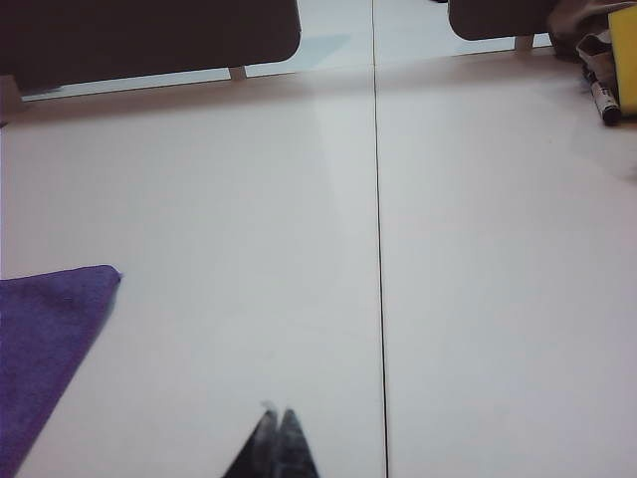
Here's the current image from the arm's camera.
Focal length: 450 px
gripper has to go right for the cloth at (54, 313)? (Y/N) N
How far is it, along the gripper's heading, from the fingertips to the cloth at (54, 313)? For the fingertips to be even with the cloth at (54, 313), the arm must advance 170 millimeters.
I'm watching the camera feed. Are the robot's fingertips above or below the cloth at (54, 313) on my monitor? In the picture, the robot's fingertips are below the cloth at (54, 313).
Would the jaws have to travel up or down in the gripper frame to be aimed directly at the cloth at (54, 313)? In the tool frame, the vertical direction toward the cloth at (54, 313) is down.
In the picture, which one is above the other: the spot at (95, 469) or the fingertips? The fingertips appear above the spot at (95, 469) in the picture.
